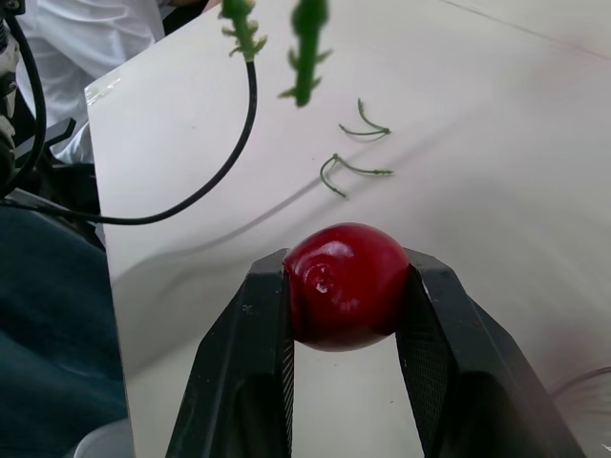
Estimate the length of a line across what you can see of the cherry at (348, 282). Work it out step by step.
Actual span: about 2.7 cm
Endpoints: (341, 224), (357, 347)
Span in the image = sqrt((357 - 341)^2 + (347 - 224)^2) = 124 px
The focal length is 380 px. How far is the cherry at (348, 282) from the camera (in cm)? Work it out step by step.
Distance from the camera = focal length * actual span / span in the image = 380 * 2.7 / 124 = 8.3 cm
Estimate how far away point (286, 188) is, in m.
0.285
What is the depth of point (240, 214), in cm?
28.5
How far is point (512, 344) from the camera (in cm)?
6.1
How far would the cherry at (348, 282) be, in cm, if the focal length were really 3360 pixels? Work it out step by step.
Distance from the camera = focal length * actual span / span in the image = 3360 * 2.7 / 124 = 73.2 cm
